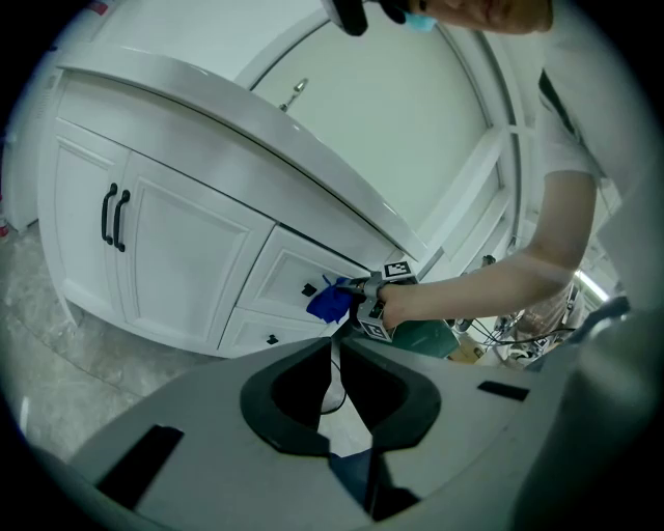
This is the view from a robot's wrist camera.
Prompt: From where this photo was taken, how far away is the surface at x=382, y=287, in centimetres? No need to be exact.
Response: around 29 cm

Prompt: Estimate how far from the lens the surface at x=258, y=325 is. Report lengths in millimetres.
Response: around 383 mm

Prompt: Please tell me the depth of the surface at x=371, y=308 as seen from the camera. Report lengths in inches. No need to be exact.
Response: around 11 in

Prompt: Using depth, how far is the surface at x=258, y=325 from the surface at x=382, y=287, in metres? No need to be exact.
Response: around 0.33 m

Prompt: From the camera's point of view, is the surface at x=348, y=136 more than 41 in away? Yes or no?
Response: no

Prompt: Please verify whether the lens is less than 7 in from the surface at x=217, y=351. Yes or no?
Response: no

